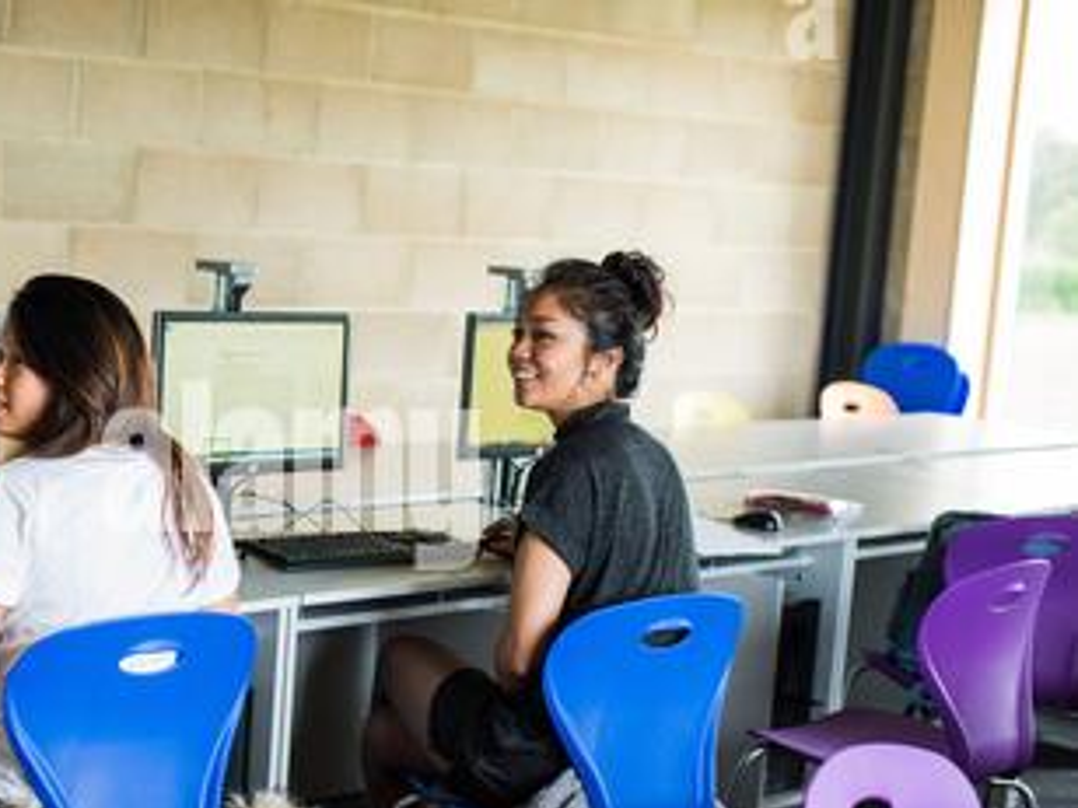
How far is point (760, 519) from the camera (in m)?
4.32
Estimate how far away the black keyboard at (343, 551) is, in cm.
379.2
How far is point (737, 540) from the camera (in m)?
4.16
